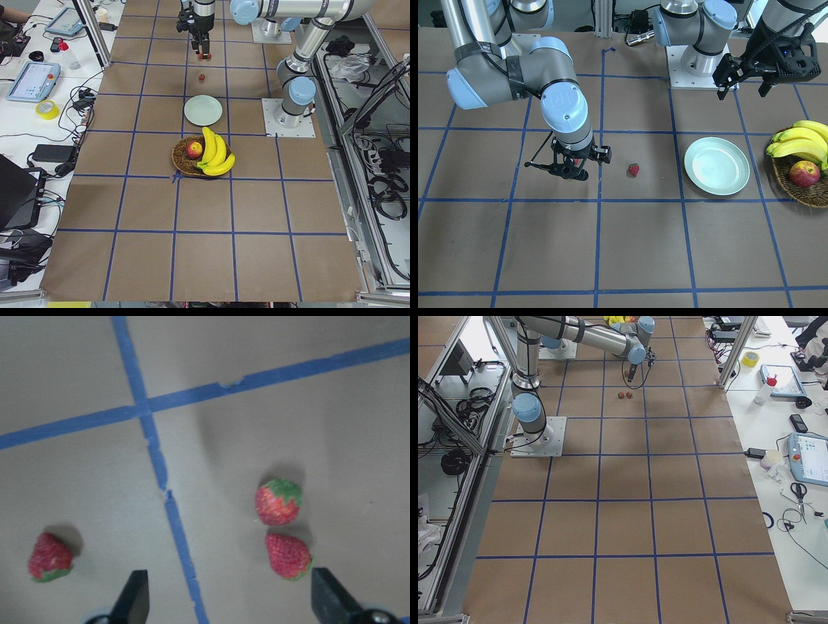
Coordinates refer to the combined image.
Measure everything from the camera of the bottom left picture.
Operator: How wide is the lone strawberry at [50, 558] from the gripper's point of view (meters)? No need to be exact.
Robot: roughly 0.03 m
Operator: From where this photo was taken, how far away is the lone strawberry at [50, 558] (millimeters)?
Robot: roughly 219 mm
